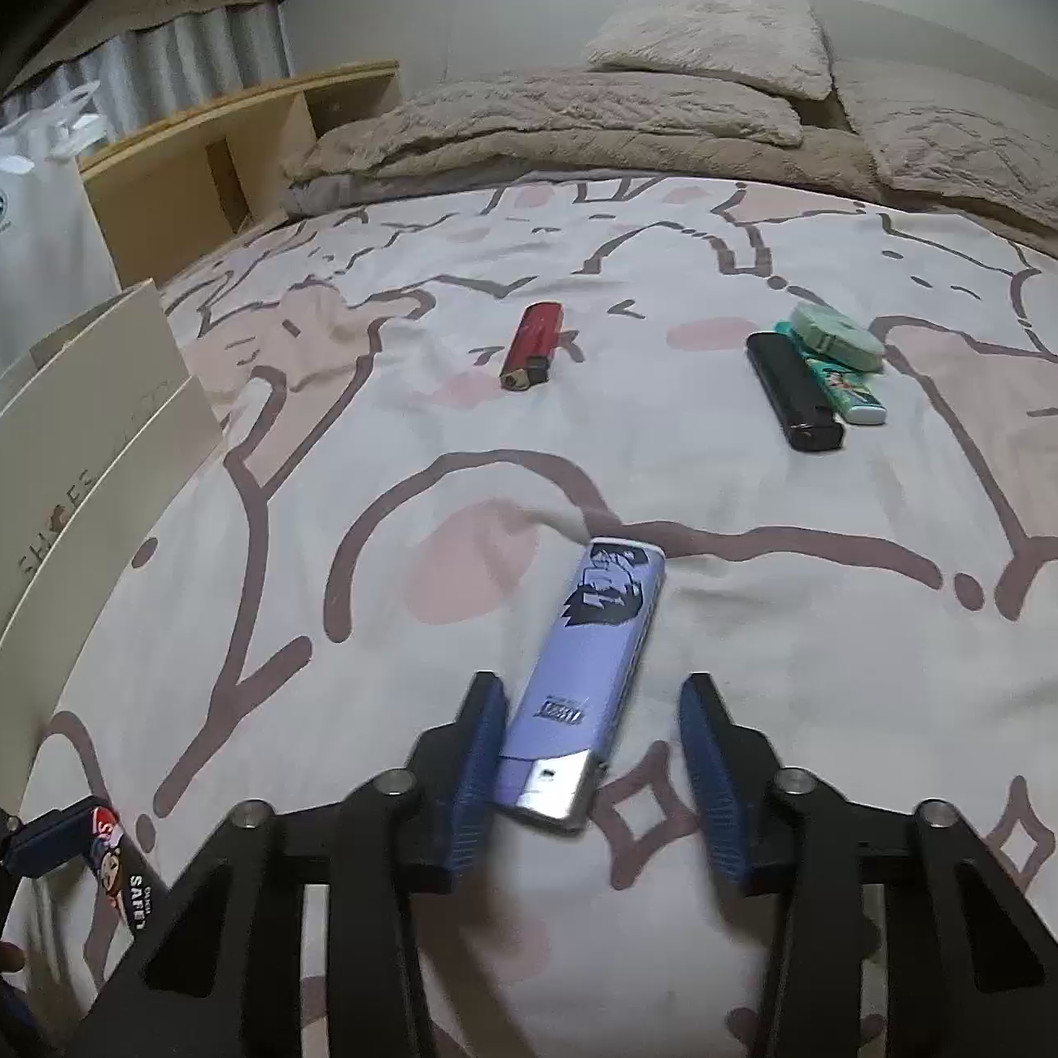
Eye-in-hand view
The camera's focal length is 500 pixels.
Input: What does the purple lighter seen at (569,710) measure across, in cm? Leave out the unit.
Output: 2.3
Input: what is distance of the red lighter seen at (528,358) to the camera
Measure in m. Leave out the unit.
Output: 0.222
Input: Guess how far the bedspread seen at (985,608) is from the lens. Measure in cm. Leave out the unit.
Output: 12.0
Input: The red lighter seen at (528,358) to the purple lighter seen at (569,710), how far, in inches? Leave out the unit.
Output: 6.8
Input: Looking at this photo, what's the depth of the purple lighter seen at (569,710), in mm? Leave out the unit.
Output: 110
